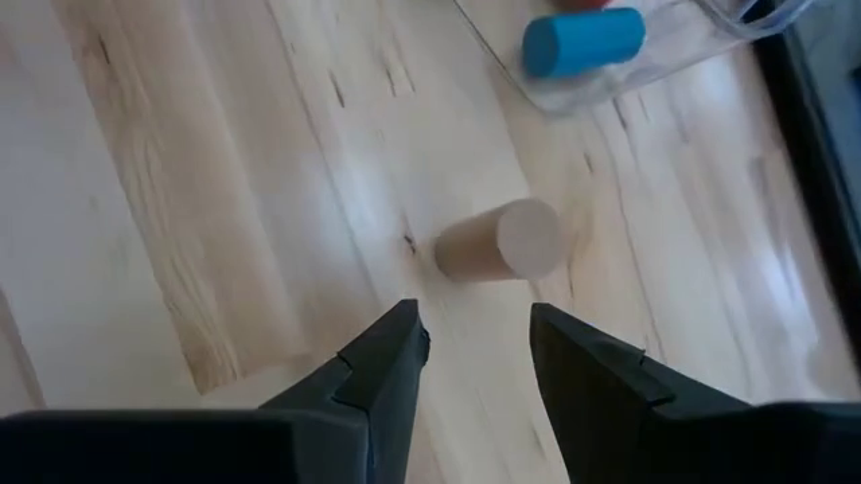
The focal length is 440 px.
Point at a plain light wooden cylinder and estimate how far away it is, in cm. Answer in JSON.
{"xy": [501, 246], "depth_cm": 15.7}
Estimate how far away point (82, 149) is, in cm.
16.3
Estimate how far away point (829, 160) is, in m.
0.31
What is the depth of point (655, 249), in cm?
26.4
